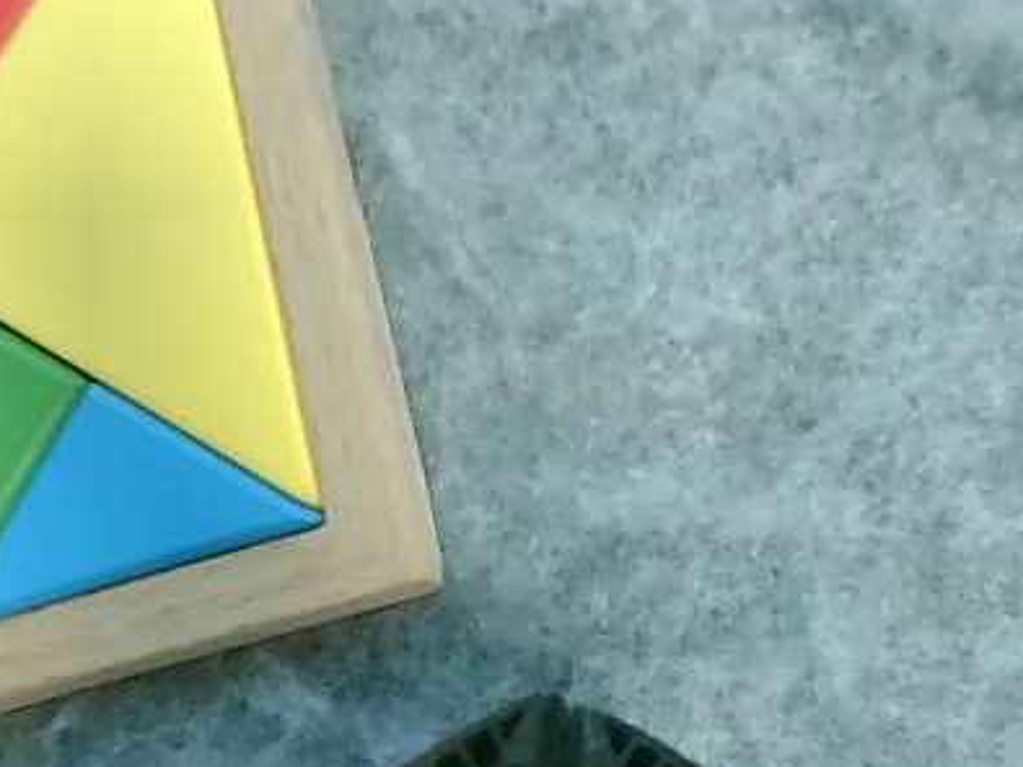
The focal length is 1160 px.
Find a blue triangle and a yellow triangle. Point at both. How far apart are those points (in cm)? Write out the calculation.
Blue triangle: at (125, 498), depth ≈ 13.6 cm
Yellow triangle: at (84, 206), depth ≈ 14.1 cm
Offset across the image ≈ 3.6 cm
Depth offset = 14.1 − 13.6 = 0.5 cm
Straight-line distance = √(offset across the image² + depth offset²) = √(3.6² + 0.5²) = 3.6 cm
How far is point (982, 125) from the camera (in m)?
0.14
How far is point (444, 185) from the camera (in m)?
0.15
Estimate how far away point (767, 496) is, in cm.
13.5
